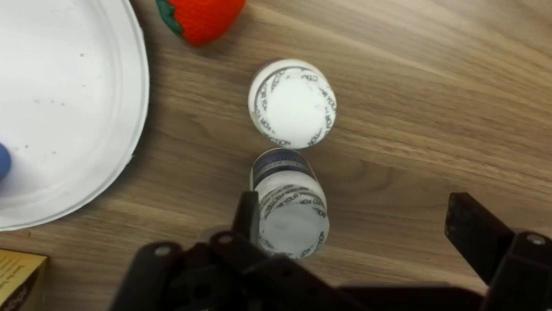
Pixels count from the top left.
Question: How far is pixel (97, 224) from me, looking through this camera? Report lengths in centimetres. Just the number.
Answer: 27.0

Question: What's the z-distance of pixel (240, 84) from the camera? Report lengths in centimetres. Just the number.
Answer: 24.7

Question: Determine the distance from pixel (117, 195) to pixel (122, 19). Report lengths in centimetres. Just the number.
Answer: 12.4

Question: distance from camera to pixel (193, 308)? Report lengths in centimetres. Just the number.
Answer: 11.5

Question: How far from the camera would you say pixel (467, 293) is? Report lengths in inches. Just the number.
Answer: 3.6

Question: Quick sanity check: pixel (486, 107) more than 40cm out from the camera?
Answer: No

